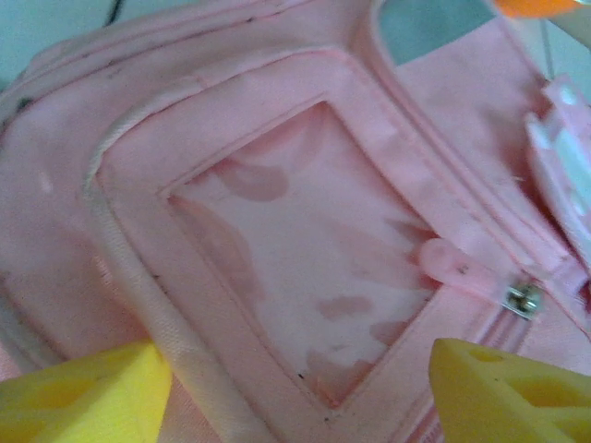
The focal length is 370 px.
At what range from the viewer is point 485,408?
0.229 ft

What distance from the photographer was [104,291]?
0.097 meters

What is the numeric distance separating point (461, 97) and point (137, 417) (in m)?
0.176

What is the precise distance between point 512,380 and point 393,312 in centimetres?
5.6

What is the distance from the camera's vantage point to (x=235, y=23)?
14.0 cm

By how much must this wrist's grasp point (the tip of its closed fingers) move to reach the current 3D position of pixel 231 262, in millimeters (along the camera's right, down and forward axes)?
(-20, -22, 17)

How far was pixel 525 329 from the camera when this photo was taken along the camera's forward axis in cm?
14.2

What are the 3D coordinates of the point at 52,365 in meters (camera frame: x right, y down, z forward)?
(-0.060, 0.035, 0.090)

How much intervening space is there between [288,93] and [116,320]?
0.090 meters

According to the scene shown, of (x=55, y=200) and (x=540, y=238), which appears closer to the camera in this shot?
(x=55, y=200)

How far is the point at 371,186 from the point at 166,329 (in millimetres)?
89

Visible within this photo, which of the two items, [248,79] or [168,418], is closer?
[168,418]

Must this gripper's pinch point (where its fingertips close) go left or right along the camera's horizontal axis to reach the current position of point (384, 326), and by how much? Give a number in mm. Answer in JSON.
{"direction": "right", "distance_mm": 29}

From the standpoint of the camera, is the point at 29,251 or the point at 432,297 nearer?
the point at 29,251

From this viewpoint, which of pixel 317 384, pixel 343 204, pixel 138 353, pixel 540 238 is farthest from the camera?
pixel 540 238

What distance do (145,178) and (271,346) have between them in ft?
0.194

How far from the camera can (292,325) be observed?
11.2 centimetres

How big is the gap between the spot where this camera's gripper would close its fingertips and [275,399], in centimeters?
1.4

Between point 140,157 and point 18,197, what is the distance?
0.033 m

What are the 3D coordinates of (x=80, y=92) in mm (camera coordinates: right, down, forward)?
(-64, -39, 108)

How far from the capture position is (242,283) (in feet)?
0.362

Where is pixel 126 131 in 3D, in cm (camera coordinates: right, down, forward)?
(-4.8, -2.6, 10.4)

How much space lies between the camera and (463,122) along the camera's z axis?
0.535 feet

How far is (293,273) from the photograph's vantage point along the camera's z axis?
0.386 ft

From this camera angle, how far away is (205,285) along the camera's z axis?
9.8 cm

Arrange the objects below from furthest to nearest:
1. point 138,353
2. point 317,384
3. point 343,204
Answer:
point 343,204, point 317,384, point 138,353

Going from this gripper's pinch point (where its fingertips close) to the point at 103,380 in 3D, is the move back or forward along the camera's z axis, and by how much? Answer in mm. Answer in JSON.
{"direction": "back", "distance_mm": 25}
